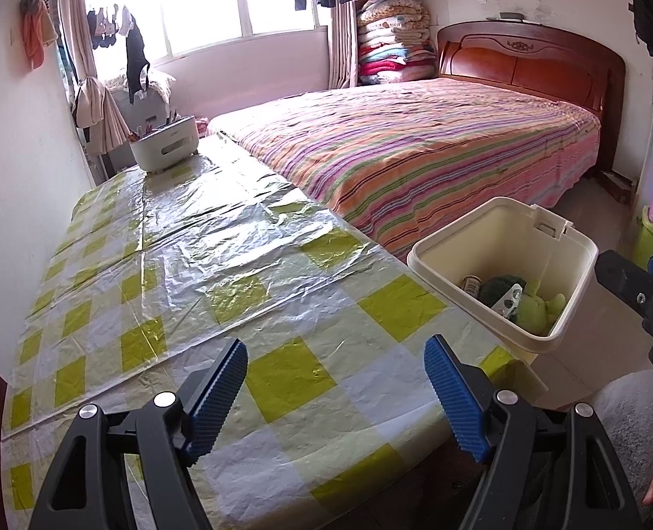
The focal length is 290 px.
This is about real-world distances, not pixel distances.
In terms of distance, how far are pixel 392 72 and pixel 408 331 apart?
8.841 ft

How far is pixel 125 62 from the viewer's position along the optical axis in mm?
1290

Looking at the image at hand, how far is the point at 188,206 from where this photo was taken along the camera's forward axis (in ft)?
1.53

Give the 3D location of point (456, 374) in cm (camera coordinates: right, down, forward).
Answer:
(4.2, 3.6, 8.4)

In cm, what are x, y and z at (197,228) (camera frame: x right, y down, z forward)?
(-18.7, -5.3, 39.4)

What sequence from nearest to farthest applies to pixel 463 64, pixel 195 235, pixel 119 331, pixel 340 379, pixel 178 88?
pixel 340 379
pixel 119 331
pixel 195 235
pixel 463 64
pixel 178 88

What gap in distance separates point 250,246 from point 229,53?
8.986 ft

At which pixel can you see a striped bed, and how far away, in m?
(422, 150), 0.514 m

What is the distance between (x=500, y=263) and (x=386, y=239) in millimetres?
208

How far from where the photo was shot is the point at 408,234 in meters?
0.53

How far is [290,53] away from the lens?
92.31 inches

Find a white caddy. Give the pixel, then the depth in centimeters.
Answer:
[165,148], 67.2 centimeters

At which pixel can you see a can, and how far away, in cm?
(470,283), 34.6 cm

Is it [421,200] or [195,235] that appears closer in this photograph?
[195,235]

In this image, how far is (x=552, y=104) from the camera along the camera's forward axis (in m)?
1.18

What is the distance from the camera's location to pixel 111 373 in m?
0.21

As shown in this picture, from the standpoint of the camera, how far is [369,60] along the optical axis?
2325 millimetres

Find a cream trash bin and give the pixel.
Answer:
(564, 311)

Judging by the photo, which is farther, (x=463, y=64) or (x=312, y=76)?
(x=312, y=76)

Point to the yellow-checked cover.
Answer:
(184,283)

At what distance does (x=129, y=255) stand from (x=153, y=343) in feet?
0.70

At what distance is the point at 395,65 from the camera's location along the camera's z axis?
2110 millimetres
